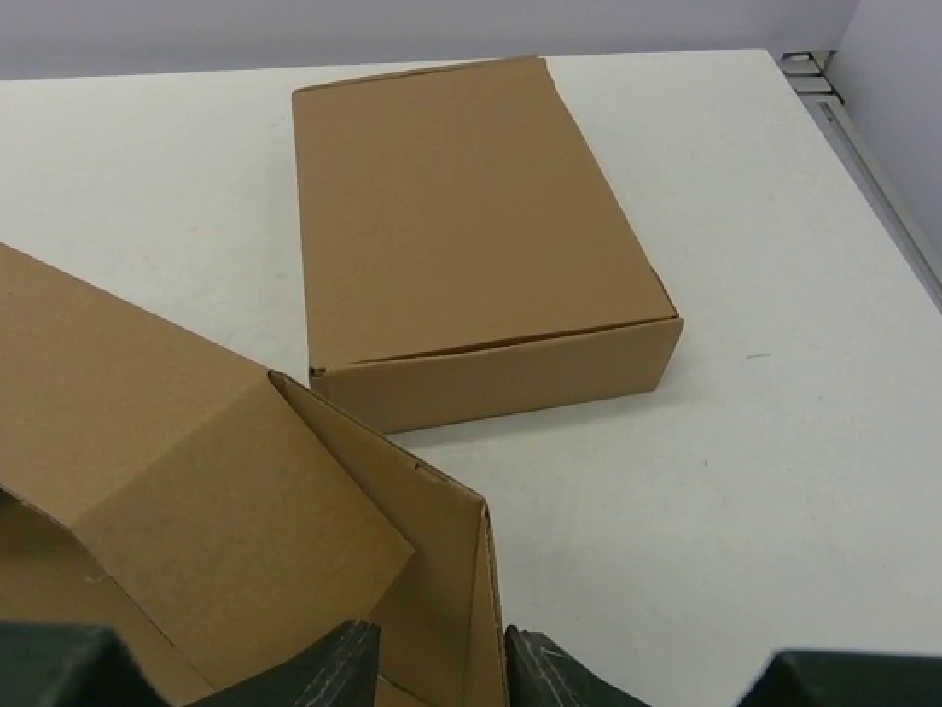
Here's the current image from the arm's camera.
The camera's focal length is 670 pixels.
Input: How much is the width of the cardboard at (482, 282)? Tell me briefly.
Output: Maybe 5.8 in.
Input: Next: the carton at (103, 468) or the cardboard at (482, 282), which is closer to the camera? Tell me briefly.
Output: Pretty sure it's the carton.
